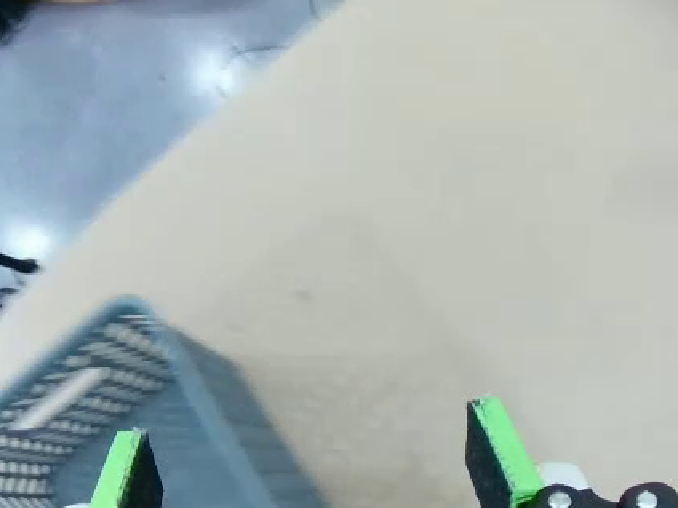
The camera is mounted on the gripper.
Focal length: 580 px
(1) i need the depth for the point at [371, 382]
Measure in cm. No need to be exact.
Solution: 39
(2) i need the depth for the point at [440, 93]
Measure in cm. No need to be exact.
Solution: 44
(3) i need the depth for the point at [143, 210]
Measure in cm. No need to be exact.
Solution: 48
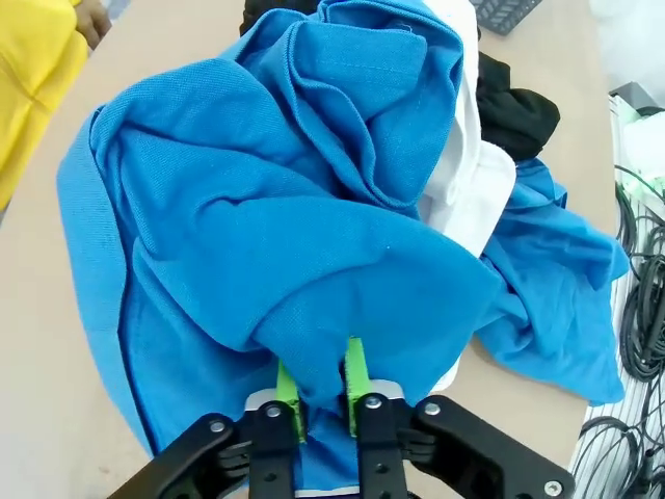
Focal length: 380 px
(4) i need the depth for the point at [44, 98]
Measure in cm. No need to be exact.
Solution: 35
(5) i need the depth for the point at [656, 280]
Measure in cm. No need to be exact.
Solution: 50
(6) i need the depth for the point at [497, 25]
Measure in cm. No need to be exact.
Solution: 36
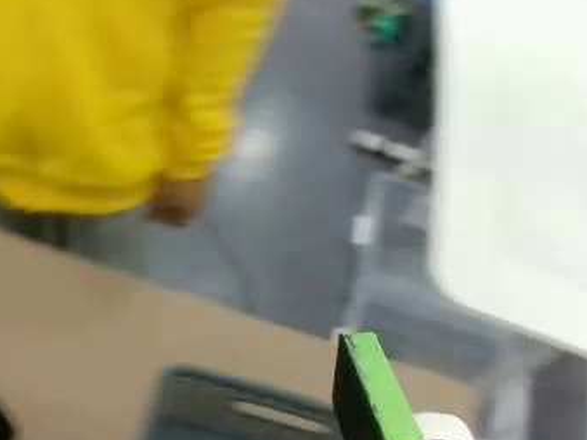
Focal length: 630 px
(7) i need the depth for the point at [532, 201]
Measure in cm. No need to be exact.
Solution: 89
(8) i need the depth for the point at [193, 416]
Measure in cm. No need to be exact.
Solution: 55
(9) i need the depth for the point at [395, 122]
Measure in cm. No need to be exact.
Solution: 223
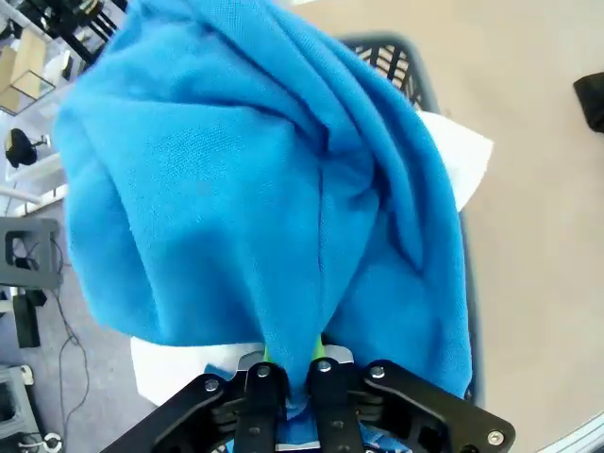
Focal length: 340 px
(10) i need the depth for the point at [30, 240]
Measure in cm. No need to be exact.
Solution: 137
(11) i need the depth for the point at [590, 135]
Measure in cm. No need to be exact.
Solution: 30
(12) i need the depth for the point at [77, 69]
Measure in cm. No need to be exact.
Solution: 143
